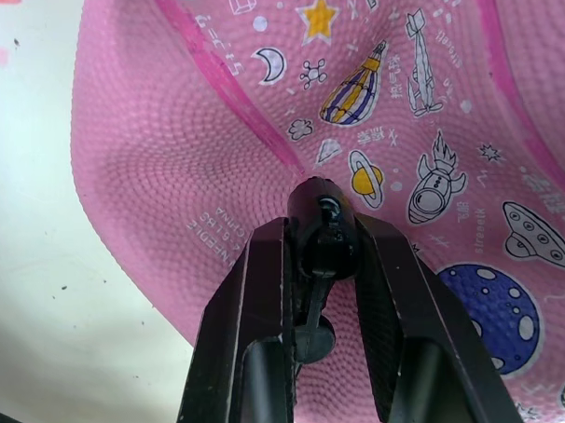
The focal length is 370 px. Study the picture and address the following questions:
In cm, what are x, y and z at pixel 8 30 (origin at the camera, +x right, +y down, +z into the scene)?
(-10.9, -7.3, 14.4)

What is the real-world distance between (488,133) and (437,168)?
0.65 inches

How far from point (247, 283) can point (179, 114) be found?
0.043 m

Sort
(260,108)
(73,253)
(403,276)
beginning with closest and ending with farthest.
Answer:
(403,276)
(260,108)
(73,253)

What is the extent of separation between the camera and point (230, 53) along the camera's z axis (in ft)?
0.261

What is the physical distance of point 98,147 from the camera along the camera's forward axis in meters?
0.090

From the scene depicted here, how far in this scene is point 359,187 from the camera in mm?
108

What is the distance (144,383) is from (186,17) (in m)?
0.155

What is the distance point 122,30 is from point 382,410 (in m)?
0.092

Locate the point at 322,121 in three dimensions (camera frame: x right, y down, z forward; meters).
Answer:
(0.011, -0.025, 0.103)

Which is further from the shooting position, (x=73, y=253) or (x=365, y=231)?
(x=73, y=253)

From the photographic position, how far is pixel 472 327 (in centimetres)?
6.1

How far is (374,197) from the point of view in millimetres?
105

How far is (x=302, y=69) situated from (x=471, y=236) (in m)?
0.058

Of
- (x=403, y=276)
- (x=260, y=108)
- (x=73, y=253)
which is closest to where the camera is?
(x=403, y=276)

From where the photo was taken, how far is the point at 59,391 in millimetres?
156

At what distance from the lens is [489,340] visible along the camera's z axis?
78mm

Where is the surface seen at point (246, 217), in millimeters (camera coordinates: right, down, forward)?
(-10, 2, 107)

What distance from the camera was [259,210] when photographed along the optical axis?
0.358ft

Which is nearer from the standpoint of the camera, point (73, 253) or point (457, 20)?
point (457, 20)

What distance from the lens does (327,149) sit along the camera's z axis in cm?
10.9

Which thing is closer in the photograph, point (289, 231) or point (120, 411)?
point (289, 231)

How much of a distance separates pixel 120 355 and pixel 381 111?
0.148m
